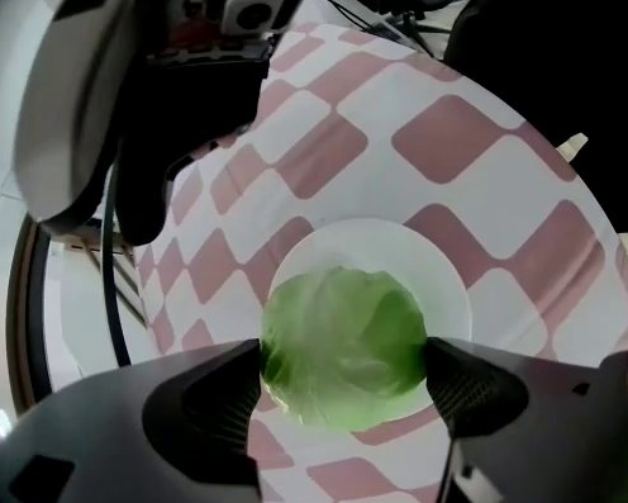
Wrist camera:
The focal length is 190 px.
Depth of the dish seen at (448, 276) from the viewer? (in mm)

111

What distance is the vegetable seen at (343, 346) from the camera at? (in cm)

7.5

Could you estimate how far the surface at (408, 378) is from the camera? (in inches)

3.0

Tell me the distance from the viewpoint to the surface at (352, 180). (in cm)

15.2

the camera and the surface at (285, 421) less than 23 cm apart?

Yes

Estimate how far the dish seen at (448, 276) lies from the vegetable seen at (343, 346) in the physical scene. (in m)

0.091

